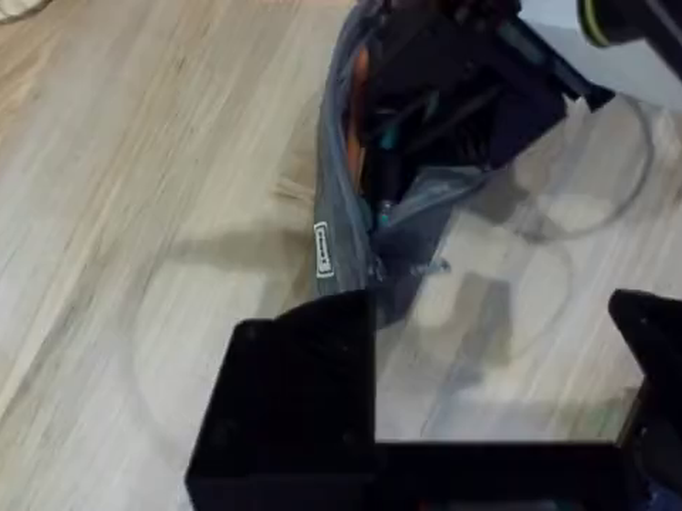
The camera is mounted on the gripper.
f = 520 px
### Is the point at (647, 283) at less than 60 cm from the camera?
yes

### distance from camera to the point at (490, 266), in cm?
Around 40.0 cm.

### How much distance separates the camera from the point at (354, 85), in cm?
Looks like 30.6 cm.

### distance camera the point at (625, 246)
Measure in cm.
The point at (625, 246) sits about 40.7 cm away.

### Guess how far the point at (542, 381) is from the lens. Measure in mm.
Roughly 399 mm.

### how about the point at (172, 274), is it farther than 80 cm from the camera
no

